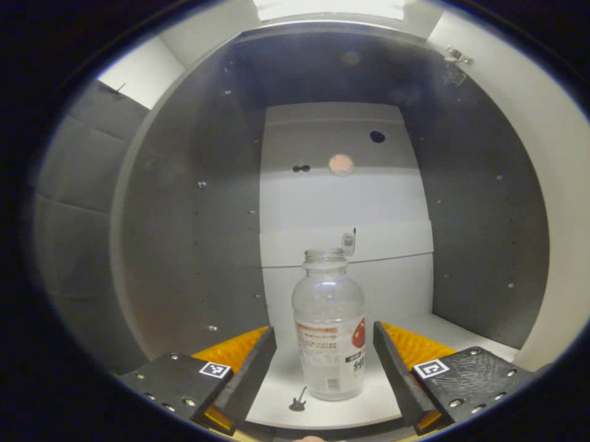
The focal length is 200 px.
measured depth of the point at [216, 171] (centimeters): 12
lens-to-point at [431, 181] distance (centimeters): 18
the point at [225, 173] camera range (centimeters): 13
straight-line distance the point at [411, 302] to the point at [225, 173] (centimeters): 24
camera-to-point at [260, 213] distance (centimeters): 22
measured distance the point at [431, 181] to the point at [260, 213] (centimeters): 20
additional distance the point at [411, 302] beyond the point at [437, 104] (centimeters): 5
